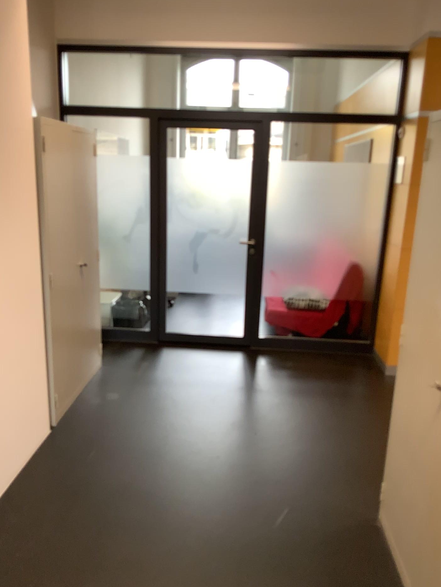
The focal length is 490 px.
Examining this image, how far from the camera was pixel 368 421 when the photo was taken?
3.35 metres

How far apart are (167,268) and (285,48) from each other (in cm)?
218

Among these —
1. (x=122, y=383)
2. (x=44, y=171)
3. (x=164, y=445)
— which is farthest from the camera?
(x=122, y=383)

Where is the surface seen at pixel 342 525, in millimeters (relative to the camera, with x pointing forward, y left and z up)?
(2385, -583, -1113)

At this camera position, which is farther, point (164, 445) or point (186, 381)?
point (186, 381)

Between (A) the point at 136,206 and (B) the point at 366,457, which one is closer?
(B) the point at 366,457

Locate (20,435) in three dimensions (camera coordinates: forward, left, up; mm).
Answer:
(2670, 1075, -765)

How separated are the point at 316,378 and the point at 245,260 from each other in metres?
1.24

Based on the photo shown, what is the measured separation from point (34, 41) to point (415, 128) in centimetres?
299

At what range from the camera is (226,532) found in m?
2.32

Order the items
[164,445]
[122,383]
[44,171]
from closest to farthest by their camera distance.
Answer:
[44,171]
[164,445]
[122,383]

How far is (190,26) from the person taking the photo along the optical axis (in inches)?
159

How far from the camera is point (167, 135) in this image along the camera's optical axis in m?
4.37

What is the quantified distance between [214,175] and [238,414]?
7.03ft

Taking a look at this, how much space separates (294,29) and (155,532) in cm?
378

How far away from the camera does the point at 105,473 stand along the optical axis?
107 inches

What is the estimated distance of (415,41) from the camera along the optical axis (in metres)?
3.90

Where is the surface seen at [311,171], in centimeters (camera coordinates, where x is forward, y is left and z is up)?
(435, -80, 108)

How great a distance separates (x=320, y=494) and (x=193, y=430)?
0.93 m

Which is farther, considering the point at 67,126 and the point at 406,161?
the point at 406,161

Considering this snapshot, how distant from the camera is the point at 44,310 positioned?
2.83 m

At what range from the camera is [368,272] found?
4517mm

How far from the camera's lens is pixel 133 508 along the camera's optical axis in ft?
8.04
